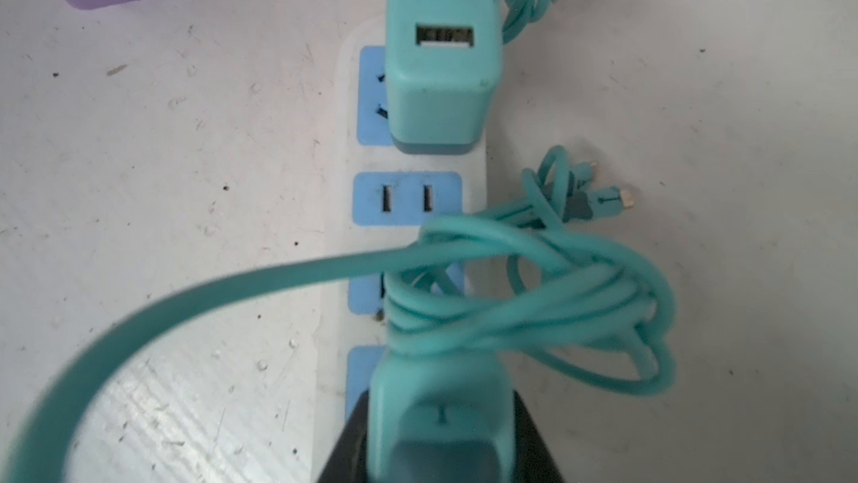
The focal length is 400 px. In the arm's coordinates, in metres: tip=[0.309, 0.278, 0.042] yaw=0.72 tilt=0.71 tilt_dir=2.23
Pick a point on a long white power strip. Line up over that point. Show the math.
Long white power strip: pixel (388, 189)
Spot straight below the gripper: (433, 377)
Offset right in the picture: about -0.015 m
Offset up in the picture: about 0.051 m
Picture right, in the arm's axes = (cos(yaw), sin(yaw)) = (cos(0.72), sin(0.72)) = (0.752, 0.659)
Picture up, in the arm's axes = (-sin(yaw), cos(yaw)) = (-0.659, 0.752)
Move = offset right * picture right + offset up * picture up = -0.015 * (0.752, 0.659) + 0.051 * (-0.659, 0.752) = (-0.045, 0.028) m
New position = tip + move = (0.309, 0.278) + (-0.045, 0.028) = (0.264, 0.306) m
Distance to move = sqrt((-0.045)^2 + 0.028^2) = 0.053 m
Lined up before the move (within 0.02 m)? 0.053 >= 0.02, so no
